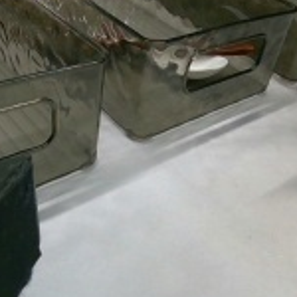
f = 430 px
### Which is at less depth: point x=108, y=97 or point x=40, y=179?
Going with point x=40, y=179.

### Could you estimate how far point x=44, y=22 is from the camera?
27.4cm from the camera.

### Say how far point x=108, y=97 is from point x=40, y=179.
Estimated: 8.6cm.

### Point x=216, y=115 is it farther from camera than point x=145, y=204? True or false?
true

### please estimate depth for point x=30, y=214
I'd estimate 9.5cm.

